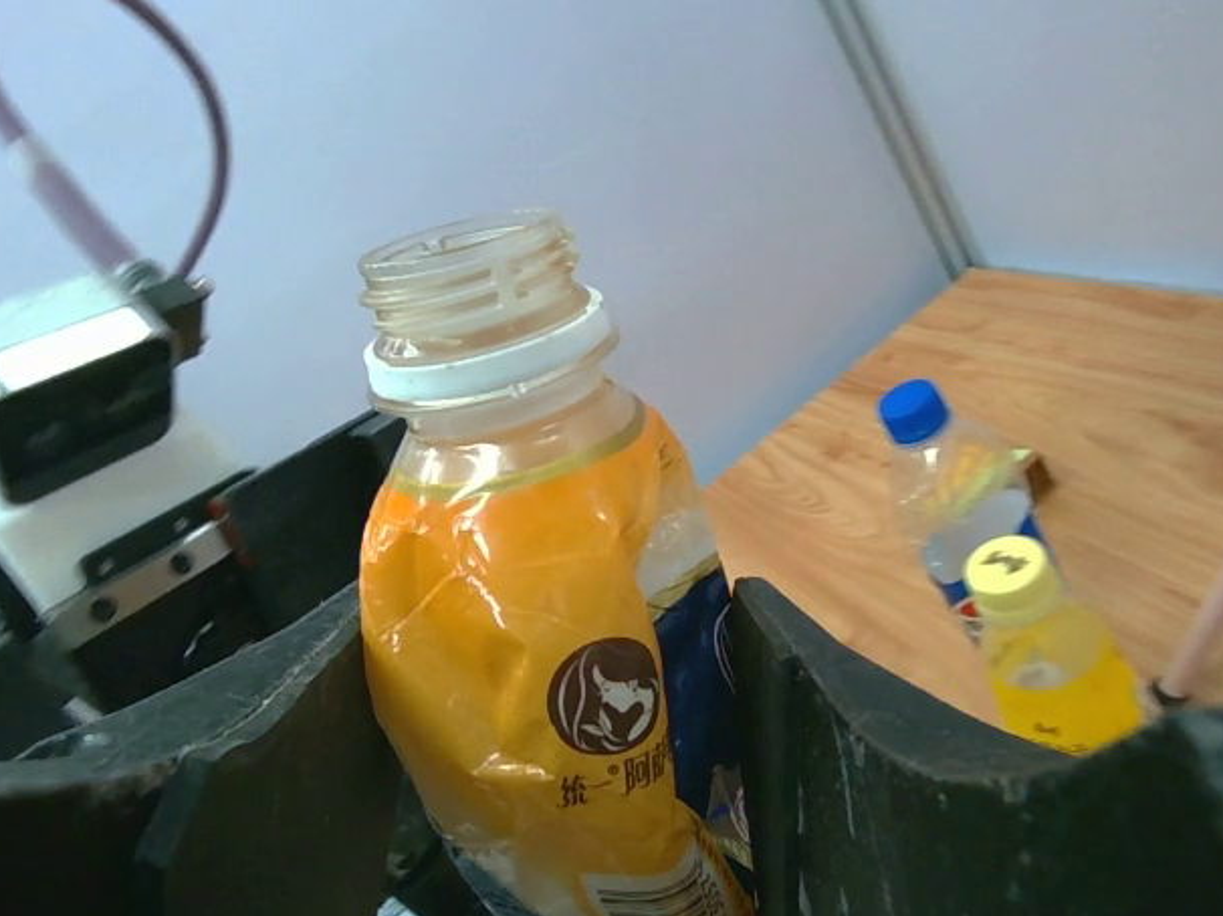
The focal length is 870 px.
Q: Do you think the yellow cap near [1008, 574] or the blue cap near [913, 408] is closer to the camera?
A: yellow cap
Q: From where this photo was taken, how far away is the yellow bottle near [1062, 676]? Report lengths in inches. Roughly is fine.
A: 13
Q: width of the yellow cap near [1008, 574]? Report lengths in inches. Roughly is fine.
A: 1
